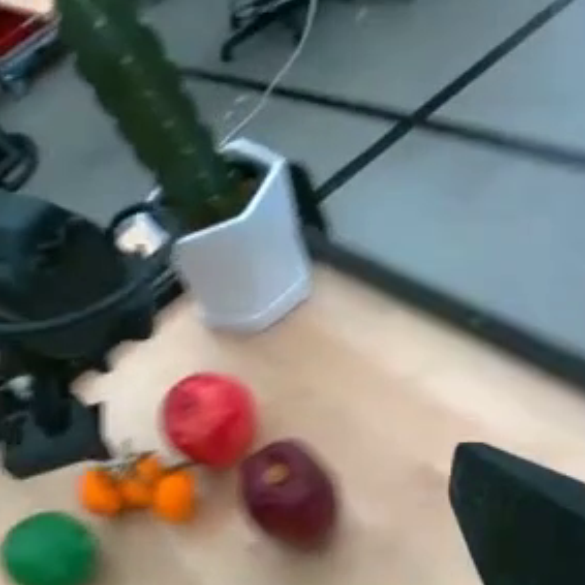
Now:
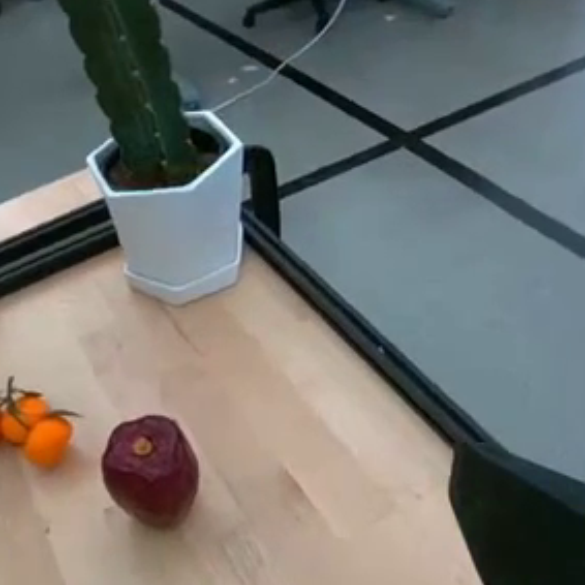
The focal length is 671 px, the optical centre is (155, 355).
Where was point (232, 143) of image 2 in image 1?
[272, 164]
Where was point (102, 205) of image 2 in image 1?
[160, 257]
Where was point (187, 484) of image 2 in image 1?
[328, 501]
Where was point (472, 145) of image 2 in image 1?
[483, 106]
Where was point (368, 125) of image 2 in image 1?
[373, 116]
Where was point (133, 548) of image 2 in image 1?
[289, 578]
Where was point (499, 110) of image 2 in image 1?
[499, 65]
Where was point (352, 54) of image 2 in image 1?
[335, 57]
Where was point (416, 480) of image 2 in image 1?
[556, 439]
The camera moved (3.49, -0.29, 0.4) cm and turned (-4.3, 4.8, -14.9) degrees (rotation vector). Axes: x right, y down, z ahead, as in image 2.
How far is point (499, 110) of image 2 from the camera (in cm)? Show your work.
In image 1: (499, 65)
Lens distortion: small
With the camera's turn undone = (499, 65) rotated by (4.3, -4.8, 14.9) degrees = (508, 109)
Shift in x = 508 − 499 = 9 px, too small to triangulate
Depth by eye ≈ 226.9 cm
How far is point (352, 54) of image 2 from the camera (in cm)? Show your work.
In image 1: (335, 57)
Lens distortion: small
With the camera's turn undone = (335, 57) rotated by (4.3, -4.8, 14.9) degrees = (359, 54)
Shift in x = 359 − 352 = 7 px, too small to triangulate
Depth by eye ≈ 276.0 cm
